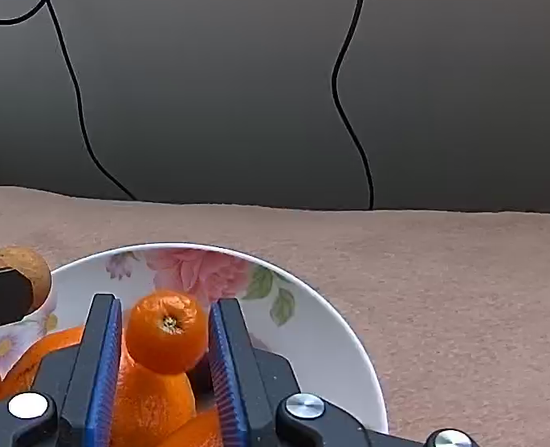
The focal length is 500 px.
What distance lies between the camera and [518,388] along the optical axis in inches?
7.27

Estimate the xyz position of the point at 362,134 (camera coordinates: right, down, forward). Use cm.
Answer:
(7.1, -6.9, 38.5)

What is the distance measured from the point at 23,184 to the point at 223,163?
257 millimetres

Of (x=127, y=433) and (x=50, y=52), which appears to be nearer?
(x=127, y=433)

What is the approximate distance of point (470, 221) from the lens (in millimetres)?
249

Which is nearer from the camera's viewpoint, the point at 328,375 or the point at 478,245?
the point at 328,375

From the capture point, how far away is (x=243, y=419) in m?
0.080

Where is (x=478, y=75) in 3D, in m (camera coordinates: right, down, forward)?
(0.156, -0.103, 0.334)

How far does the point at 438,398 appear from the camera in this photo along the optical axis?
0.617 ft

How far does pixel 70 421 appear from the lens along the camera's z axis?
2.82 inches

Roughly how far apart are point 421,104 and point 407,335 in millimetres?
209

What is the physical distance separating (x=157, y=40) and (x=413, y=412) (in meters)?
0.309

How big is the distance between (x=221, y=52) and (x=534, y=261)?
0.259 m

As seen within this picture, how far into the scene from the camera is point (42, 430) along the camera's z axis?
0.228ft

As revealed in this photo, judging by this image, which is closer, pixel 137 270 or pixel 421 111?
pixel 137 270

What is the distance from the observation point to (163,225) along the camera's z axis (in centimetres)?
27.2

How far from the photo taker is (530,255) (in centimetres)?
22.9
